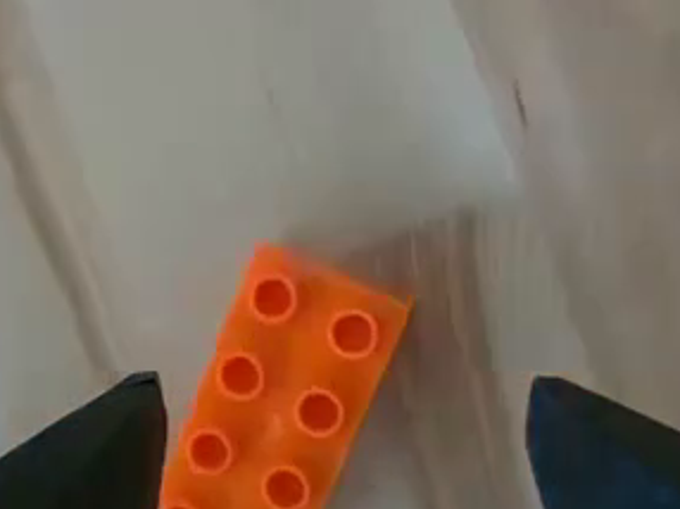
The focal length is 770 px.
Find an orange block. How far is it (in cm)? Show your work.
Position in the image: (279, 422)
Endpoints: (199, 388), (349, 455)
Apparent size = sqrt((349 - 199)**2 + (455 - 388)**2) = 164 px
Real size ~ 3.1 cm
Depth = focal length * real size / apparent size = 770 * 3.1 / 164 = 14.6 cm
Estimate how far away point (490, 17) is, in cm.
15.3
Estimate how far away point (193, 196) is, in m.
0.17
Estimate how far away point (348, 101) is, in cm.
15.9
